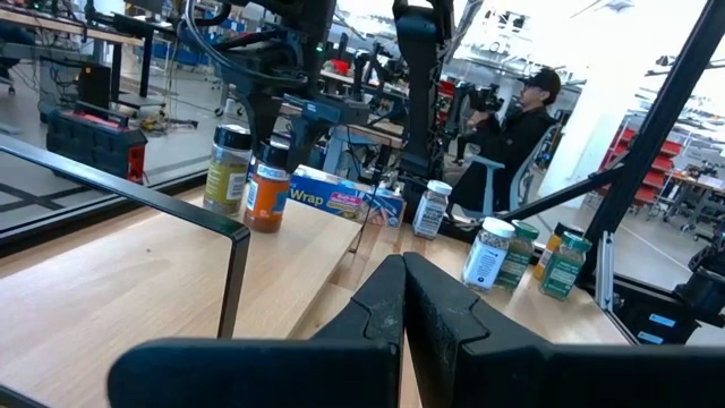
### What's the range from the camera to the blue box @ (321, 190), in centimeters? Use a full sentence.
In camera coordinates, the blue box @ (321, 190) has a depth of 67.2 centimeters.

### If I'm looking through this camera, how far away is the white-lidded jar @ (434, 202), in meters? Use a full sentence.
Seen from the camera, the white-lidded jar @ (434, 202) lies at a depth of 0.682 meters.

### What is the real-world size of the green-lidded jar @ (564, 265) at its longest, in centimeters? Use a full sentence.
Taking its longest dimension, the green-lidded jar @ (564, 265) measures about 10.9 centimeters.

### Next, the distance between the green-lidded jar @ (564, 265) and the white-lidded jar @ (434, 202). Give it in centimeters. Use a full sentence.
The green-lidded jar @ (564, 265) and the white-lidded jar @ (434, 202) sit about 24.2 centimeters from each other.

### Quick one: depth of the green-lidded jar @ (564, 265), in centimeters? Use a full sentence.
The distance from the camera to the green-lidded jar @ (564, 265) is 61.0 centimeters.

